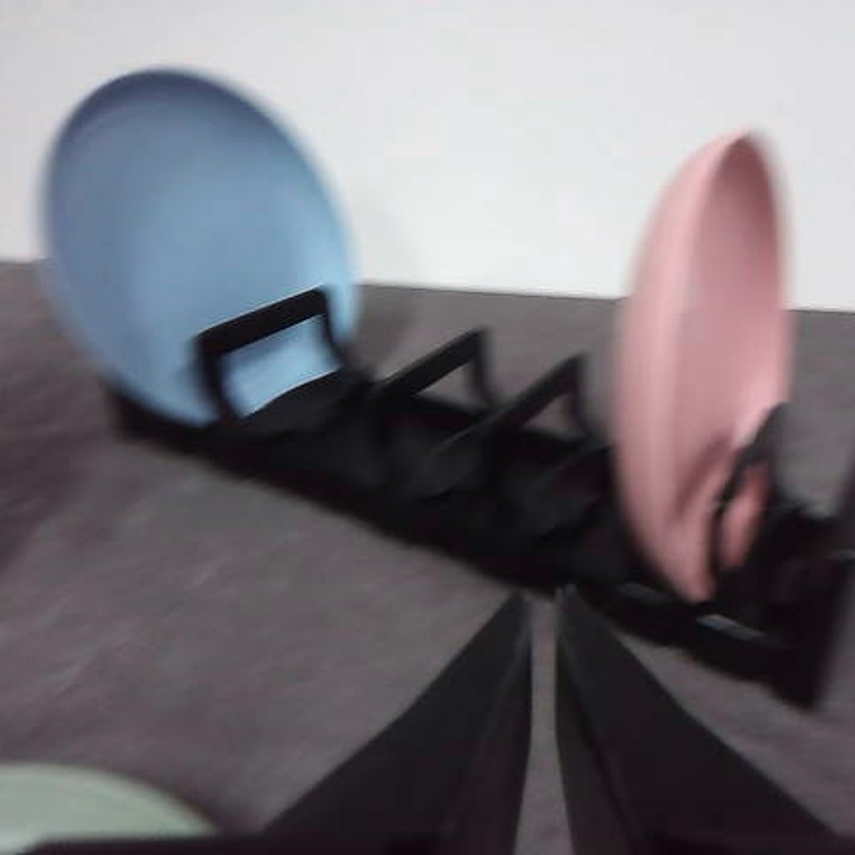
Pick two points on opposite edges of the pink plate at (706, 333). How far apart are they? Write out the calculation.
Physical size ≈ 17.3 cm
Opposite edges: (690, 599), (714, 142)
Apparent size = √((714 − 690)² + (599 − 142)²) = 458 px
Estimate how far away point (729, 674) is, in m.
0.339
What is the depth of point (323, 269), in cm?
52.3
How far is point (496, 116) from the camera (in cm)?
67.0
